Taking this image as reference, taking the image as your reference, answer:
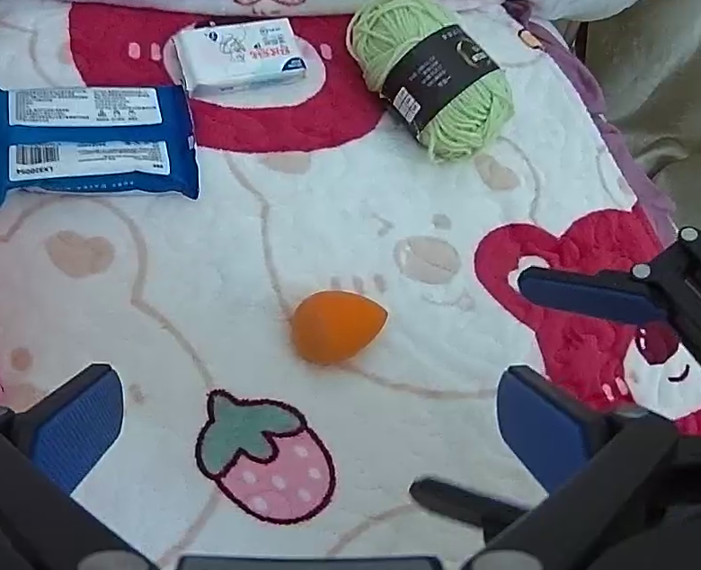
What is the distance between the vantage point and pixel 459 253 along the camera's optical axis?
17.28 inches

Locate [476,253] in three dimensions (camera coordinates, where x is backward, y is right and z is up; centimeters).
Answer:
(-44.4, 8.5, 2.0)

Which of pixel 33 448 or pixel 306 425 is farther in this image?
pixel 306 425

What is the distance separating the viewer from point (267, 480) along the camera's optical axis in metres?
0.338

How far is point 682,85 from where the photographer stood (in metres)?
0.773

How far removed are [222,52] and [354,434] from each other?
0.248 meters

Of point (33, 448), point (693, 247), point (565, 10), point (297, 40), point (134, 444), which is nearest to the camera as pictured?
point (33, 448)

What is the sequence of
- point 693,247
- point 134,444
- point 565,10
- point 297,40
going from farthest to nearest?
point 565,10, point 297,40, point 134,444, point 693,247

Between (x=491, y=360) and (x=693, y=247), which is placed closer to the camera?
(x=693, y=247)

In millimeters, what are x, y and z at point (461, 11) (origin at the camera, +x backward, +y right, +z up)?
(-531, 97, 230)

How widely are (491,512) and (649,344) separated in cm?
31.6

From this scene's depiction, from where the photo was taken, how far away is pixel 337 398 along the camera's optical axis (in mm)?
368

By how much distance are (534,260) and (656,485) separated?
38.8cm

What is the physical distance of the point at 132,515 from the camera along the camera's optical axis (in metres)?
0.308

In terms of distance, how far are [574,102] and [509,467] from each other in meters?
0.310

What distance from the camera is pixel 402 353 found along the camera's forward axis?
0.393 m

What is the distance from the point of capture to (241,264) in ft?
1.235

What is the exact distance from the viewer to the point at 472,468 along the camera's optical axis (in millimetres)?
379

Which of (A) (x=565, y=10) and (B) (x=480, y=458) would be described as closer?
(B) (x=480, y=458)

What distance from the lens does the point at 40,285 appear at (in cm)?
33.0

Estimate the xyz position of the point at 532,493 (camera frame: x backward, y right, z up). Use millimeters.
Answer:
(-382, 110, -127)

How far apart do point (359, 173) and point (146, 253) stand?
15.0 cm

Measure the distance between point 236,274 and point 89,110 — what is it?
129mm
